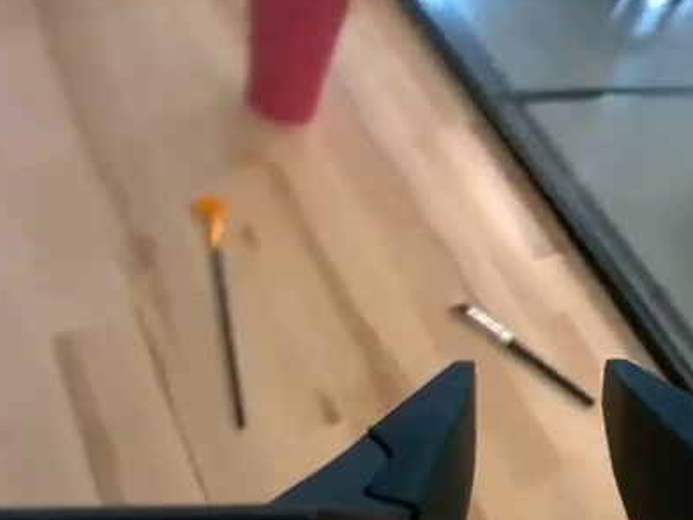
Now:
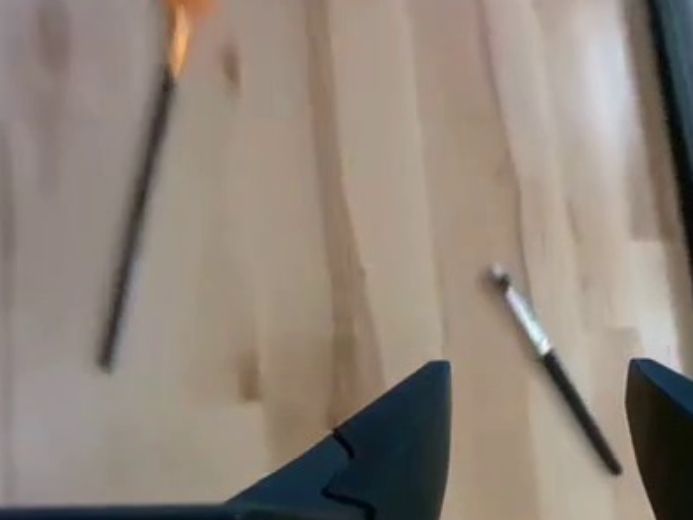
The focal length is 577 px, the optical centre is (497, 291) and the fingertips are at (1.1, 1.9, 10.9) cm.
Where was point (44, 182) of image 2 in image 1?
[168, 332]
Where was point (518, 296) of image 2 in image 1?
[476, 311]
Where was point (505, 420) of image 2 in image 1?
[498, 392]
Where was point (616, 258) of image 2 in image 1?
[531, 275]
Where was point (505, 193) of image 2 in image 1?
[445, 258]
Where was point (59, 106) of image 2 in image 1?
[160, 287]
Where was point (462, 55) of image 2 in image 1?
[383, 189]
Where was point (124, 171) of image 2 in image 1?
[210, 308]
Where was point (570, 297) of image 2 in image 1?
[511, 304]
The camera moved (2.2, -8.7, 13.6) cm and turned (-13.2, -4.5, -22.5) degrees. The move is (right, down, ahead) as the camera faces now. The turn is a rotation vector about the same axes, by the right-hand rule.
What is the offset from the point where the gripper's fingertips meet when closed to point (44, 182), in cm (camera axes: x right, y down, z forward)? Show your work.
Same point in image 1: (168, 332)
Lens distortion: small
Without the rotation = (168, 332) rotated by (13.2, 4.5, 22.5) degrees = (250, 82)
Parallax in x = 250 - 44 = 206 px
Pixels from centre = 250 - 497 = -247 px
Depth = (focal length · move right - pixels from centre · move ahead) / parallax = (577 · 2.2 - (-247) · 13.6) / 206 = (1269.4 - (-3359.2)) / 206 = 4628.6 / 206 = 22.5 cm
Right of the camera ≈ -17.9 cm
Down from the camera ≈ -4.3 cm
Offset = (right, down, depth) - fingertips = (-17.9, -4.3, 22.5) - (1.1, 1.9, 10.9) = (-19.0, -6.2, 11.6) cm
Between the fingers? no
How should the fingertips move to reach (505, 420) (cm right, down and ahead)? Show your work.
Same point in image 1: (498, 392)
Lens distortion: small
Without the rotation = (498, 392) rotated by (13.2, 4.5, 22.5) degrees = (530, 263)
Parallax in y = 263 - 420 = -157 px
Pixels from centre = 263 - 291 = -28 px
Depth = (focal length · move down - pixels from centre · move ahead) / parallax = (577 · (-8.7) - (-28) · 13.6) / (-157) = (-5019.9 - (-380.8)) / (-157) = -4639.1 / (-157) = 29.5 cm
Right of the camera = (x - centre x) · depth / focal length = (505 - 497) · 29.5 / 577 = 0.4 cm
Down from the camera = (y - centre y) · depth / focal length = (420 - 291) · 29.5 / 577 = 6.6 cm
Offset = (right, down, depth) - fingertips = (0.4, 6.6, 29.5) - (1.1, 1.9, 10.9) = (-0.7, 4.7, 18.6) cm
Between the fingers? no
